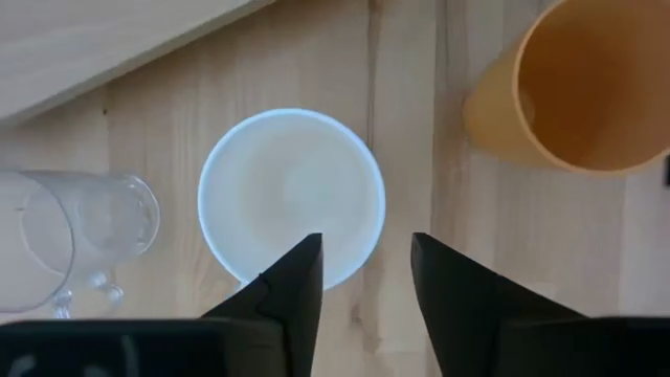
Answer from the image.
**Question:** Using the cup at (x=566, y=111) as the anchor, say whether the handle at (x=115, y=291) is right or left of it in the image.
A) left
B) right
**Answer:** A)

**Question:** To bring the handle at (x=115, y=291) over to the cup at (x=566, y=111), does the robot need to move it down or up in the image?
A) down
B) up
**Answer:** B)

